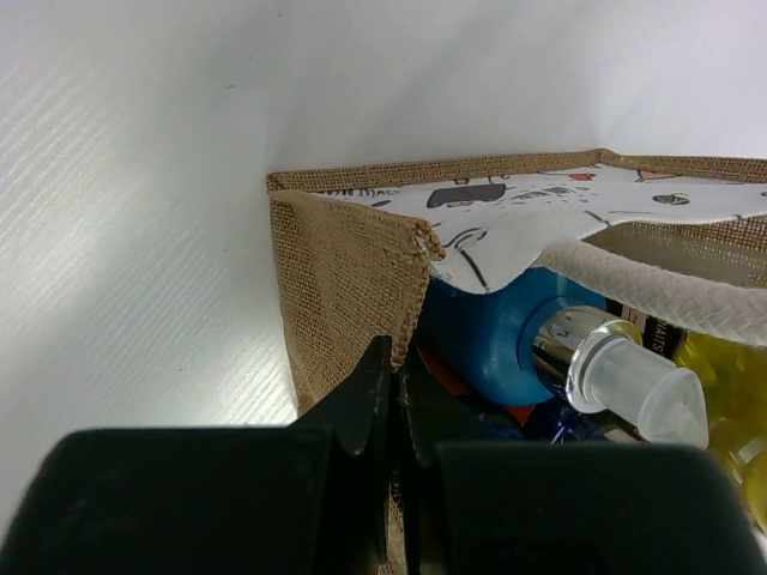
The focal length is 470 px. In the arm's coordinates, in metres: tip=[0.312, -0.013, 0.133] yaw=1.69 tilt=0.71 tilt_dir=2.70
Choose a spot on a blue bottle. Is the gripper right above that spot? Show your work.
Blue bottle: at (511, 334)
Going straight down, the gripper lands at: (303, 268)
Gap right in the picture: about 0.026 m
Gap up in the picture: about 0.009 m (as if seen from straight overhead; perspective puts the point's pixel below the landing spot)
Picture right, in the arm's axes = (cos(yaw), sin(yaw)) = (cos(1.69), sin(1.69)) = (-0.119, 0.993)
Picture up, in the arm's axes = (-sin(yaw), cos(yaw)) = (-0.993, -0.119)
Move = gap right * picture right + gap up * picture up = 0.026 * (-0.119, 0.993) + 0.009 * (-0.993, -0.119) = (-0.012, 0.025) m
Target = tip + move = (0.312, -0.013) + (-0.012, 0.025) = (0.300, 0.012) m
Length of the move = sqrt((-0.012)^2 + 0.025^2) = 0.028 m
Lined up (within 0.02 m)? 0.028 >= 0.02, so no
